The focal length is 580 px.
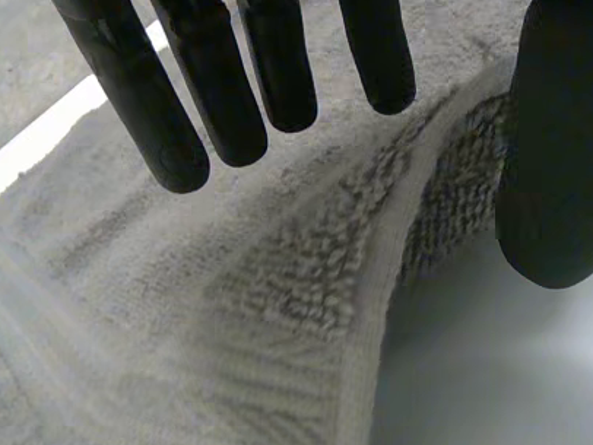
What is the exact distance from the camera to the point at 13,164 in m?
0.57

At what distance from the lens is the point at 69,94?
2.071ft

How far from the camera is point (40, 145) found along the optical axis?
0.58 meters

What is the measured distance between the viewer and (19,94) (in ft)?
2.03

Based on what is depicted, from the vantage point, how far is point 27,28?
60.9cm

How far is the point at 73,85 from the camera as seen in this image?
640mm

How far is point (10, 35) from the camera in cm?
60.3
